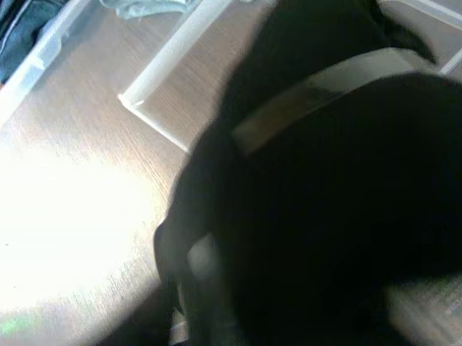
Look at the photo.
left or right for the denim at (1,18)
Format: JSON
Answer:
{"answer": "left"}
What's the range from the camera to the denim at (1,18)? (in m) Format: JSON
Answer:
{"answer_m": 0.344}
